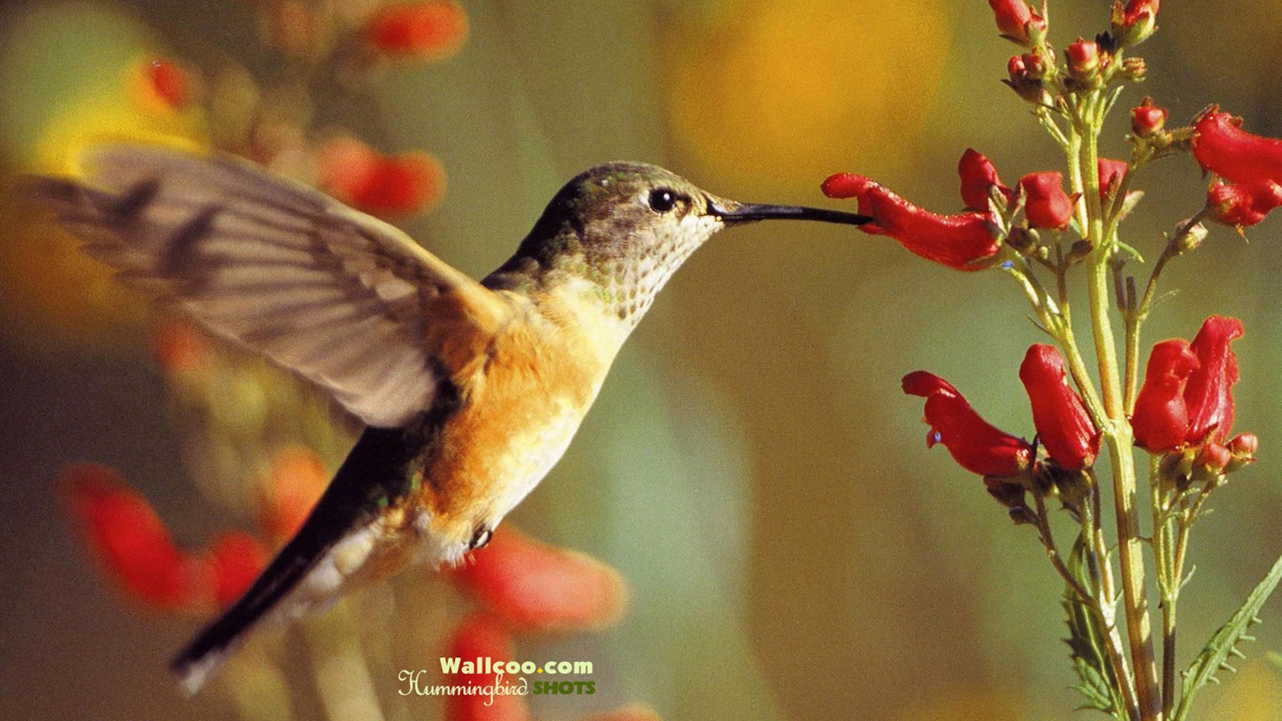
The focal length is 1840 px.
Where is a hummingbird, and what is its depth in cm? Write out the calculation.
Location: (394, 338)
Edges: (41, 203), (862, 222)
Size in the image = √((862 − 41)² + (222 − 203)²) = 821 px
Actual size ≈ 9.1 cm
Depth = focal length × actual size / size in the image = 1840 × 9.1 / 821 = 20.4 cm
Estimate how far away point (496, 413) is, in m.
0.207
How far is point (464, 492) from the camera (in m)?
0.209
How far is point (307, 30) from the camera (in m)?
0.267
